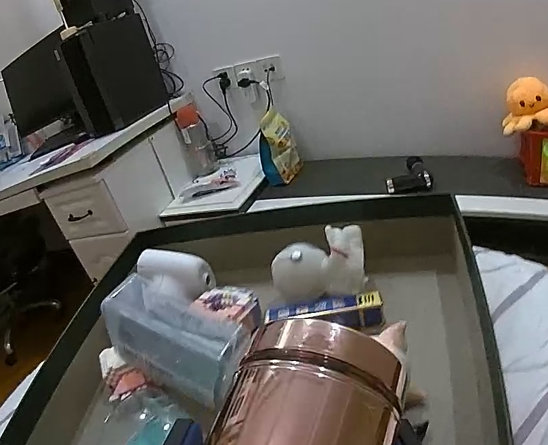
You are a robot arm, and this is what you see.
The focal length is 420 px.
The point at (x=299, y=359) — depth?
9.4 centimeters
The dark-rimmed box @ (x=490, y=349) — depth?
17.3 centimeters
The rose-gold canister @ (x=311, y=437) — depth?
8.0 centimeters
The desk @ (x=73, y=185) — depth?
114.8 centimeters
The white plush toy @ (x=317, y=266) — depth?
28.4 centimeters
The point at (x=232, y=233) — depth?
35.6 centimeters
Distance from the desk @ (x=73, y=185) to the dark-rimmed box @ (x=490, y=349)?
121.1 centimeters
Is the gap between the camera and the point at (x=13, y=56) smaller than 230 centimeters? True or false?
True
